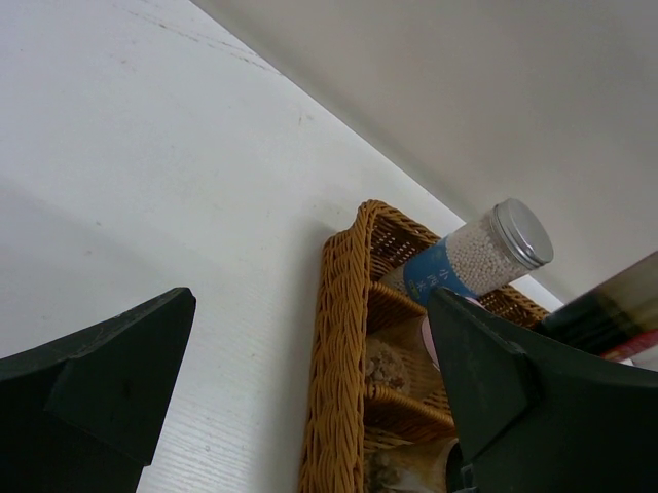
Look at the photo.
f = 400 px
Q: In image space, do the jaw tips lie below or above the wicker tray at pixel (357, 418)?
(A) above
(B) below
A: (A)
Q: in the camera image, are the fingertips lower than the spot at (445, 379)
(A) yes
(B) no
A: (B)
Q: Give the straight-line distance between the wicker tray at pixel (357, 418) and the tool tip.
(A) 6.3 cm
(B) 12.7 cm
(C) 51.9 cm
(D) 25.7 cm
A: (B)
